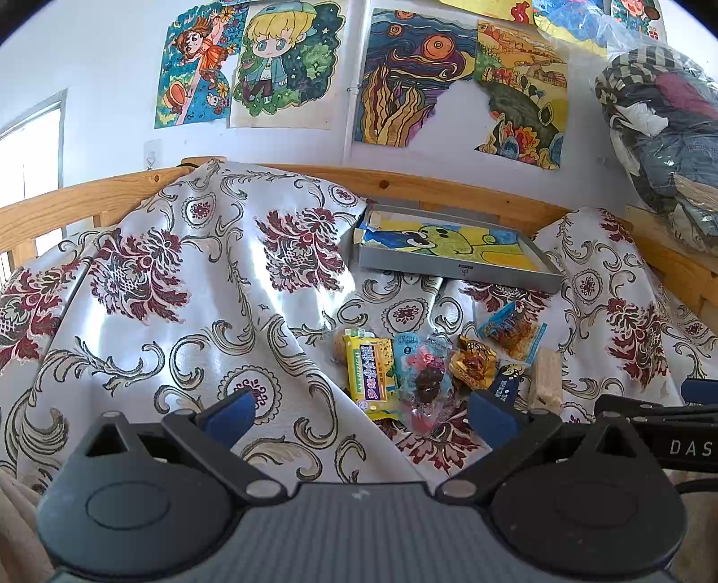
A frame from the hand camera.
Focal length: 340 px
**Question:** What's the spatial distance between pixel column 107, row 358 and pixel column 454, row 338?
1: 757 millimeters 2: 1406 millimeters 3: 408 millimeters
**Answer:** 3: 408 millimeters

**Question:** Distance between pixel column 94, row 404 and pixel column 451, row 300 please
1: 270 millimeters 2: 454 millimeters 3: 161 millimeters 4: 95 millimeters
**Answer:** 2: 454 millimeters

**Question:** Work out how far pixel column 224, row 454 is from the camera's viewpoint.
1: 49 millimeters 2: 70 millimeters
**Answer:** 2: 70 millimeters

